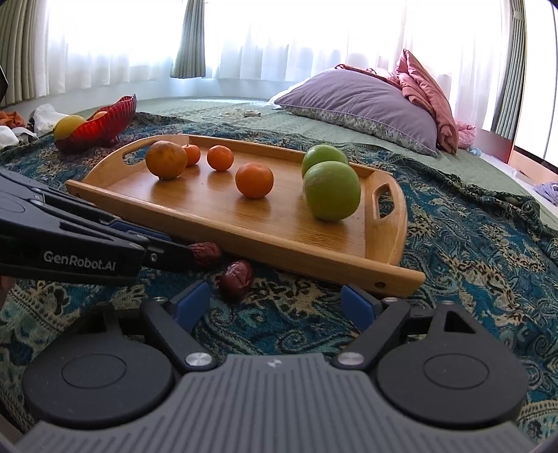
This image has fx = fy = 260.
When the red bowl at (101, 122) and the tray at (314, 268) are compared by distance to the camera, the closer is the tray.
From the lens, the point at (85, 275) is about 8 centimeters away.
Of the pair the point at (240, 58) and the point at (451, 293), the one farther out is the point at (240, 58).
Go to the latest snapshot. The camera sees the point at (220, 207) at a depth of 25 centimeters.
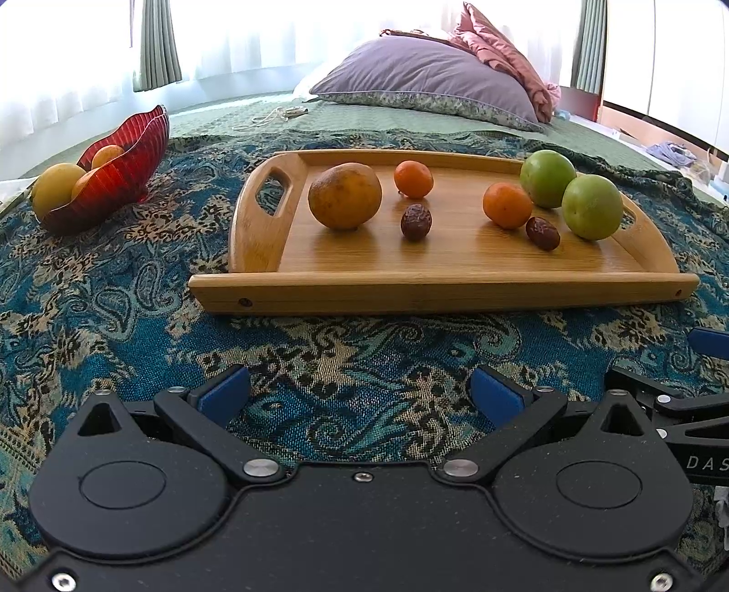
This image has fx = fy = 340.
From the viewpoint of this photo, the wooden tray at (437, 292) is 17 centimeters away.
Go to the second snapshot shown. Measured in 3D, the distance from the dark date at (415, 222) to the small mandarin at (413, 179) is 7 centimeters.
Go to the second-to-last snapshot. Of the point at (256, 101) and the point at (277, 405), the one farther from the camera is the point at (256, 101).
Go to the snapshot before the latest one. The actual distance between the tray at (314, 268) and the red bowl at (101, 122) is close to 46 centimeters.
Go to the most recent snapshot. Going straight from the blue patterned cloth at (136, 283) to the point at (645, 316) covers 36 centimeters.
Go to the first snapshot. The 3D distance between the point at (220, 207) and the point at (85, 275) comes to 18 centimeters.
